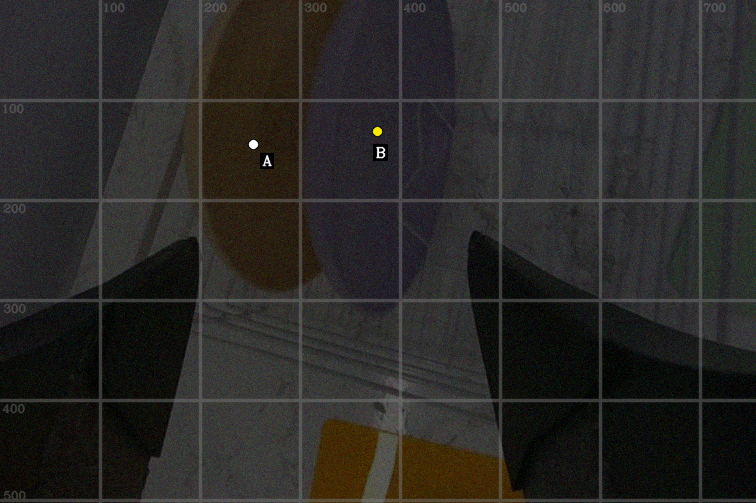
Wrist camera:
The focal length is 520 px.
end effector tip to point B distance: 153 mm
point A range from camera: 308 mm
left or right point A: left
